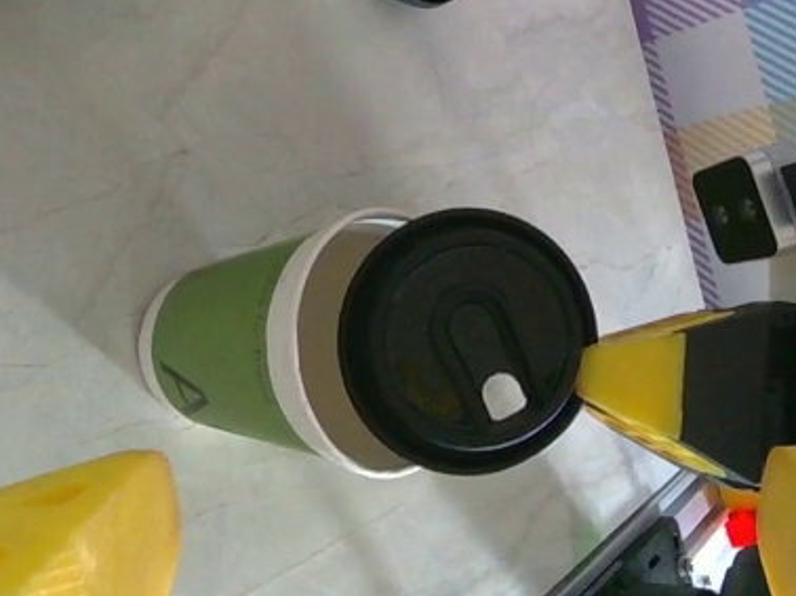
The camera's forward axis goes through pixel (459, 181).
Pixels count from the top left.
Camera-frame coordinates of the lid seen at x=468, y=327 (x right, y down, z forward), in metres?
(0.003, 0.047, 0.269)
